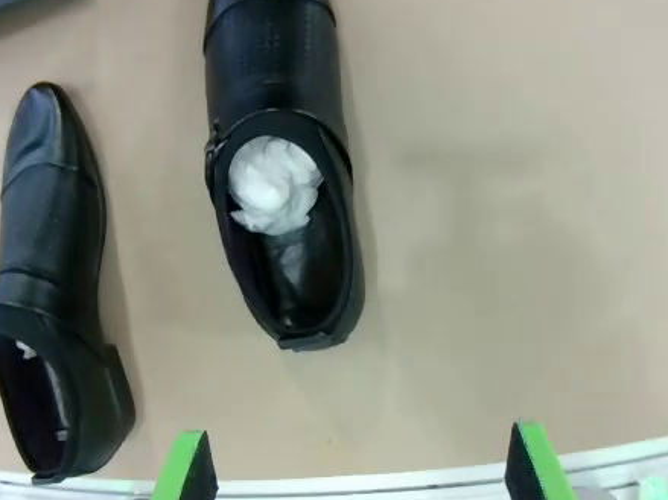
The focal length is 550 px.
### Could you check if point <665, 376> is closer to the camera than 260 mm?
No.

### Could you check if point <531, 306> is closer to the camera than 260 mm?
No.

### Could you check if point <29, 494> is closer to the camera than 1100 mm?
Yes.

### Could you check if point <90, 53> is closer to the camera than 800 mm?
Yes.

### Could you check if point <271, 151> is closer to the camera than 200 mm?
No.

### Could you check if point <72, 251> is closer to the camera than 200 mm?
No.

